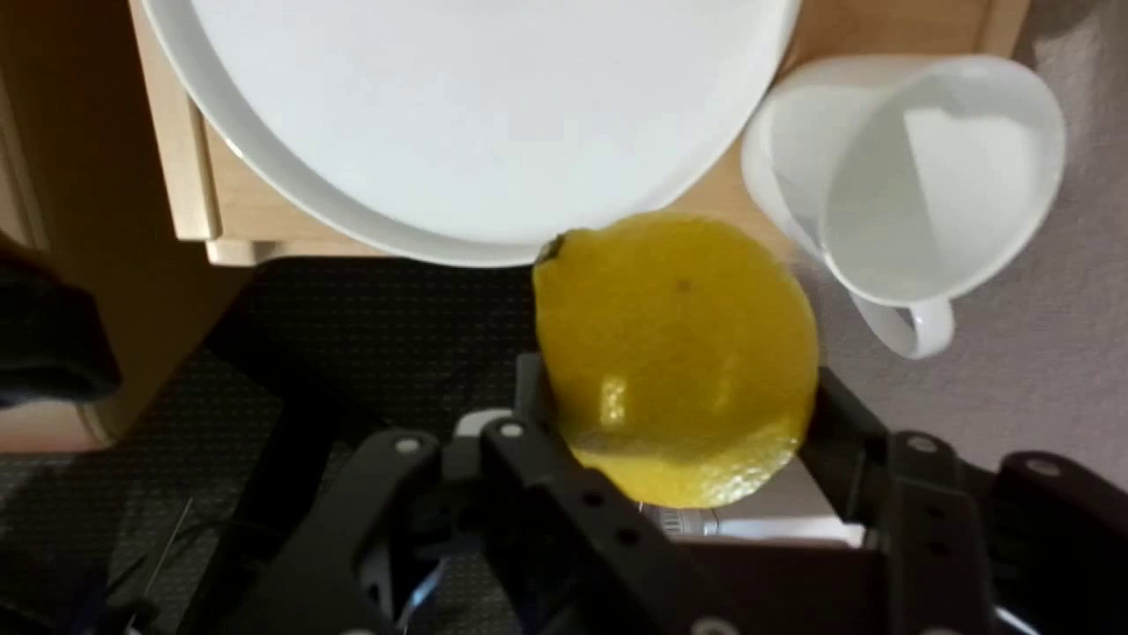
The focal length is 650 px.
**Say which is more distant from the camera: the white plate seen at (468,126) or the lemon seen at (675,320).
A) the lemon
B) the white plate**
B)

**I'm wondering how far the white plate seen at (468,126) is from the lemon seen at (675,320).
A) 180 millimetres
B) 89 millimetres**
A)

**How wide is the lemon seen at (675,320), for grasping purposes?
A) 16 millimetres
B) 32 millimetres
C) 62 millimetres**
C)

